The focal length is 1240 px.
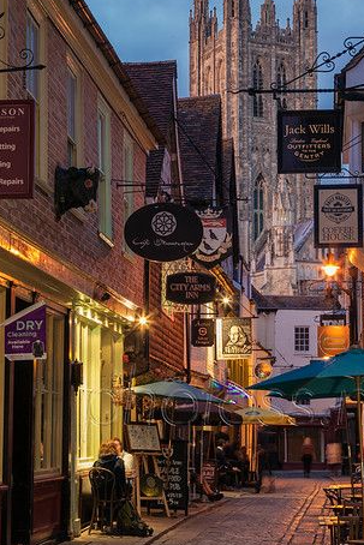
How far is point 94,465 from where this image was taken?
1648 centimetres

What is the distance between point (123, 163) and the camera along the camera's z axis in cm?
1960

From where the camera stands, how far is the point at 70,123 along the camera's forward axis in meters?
16.0

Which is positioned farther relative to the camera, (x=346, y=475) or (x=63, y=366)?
(x=346, y=475)

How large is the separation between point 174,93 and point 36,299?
15.7 metres

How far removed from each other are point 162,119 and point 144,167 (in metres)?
6.12

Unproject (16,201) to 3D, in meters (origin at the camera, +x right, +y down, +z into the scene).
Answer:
(-1.70, -0.73, 12.75)

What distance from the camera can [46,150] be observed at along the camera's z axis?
1419 centimetres

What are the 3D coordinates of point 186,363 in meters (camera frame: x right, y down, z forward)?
(0.12, 2.31, 31.50)

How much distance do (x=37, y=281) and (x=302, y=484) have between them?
29.8m

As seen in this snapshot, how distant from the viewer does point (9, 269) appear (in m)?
12.6

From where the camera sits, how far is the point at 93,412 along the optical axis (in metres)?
18.1

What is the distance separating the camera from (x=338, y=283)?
42.7m

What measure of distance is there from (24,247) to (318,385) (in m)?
3.38

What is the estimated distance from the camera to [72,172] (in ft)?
49.1

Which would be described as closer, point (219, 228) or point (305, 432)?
point (219, 228)

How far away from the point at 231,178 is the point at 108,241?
80.6ft

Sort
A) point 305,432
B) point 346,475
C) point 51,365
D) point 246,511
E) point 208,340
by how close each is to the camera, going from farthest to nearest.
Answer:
point 305,432 → point 346,475 → point 208,340 → point 246,511 → point 51,365

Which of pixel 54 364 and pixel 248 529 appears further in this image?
pixel 248 529

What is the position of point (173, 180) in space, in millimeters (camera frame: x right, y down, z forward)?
(-202, -2214, 29880)

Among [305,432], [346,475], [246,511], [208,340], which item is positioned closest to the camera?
[246,511]

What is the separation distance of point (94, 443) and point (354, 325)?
79.2 ft

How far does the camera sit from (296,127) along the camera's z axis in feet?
59.1
